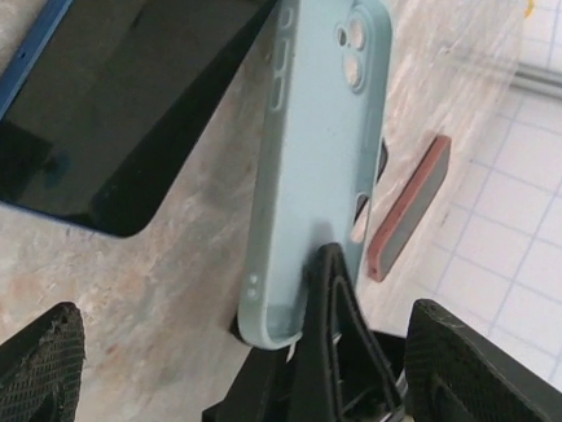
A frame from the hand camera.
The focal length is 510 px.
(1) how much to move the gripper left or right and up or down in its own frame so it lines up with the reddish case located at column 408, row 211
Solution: 154 mm right; 187 mm down.
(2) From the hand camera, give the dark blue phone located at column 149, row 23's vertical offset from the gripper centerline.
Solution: 41 mm up.
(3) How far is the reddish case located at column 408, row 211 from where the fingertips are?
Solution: 401 mm.
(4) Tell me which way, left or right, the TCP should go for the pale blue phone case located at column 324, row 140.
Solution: Right.
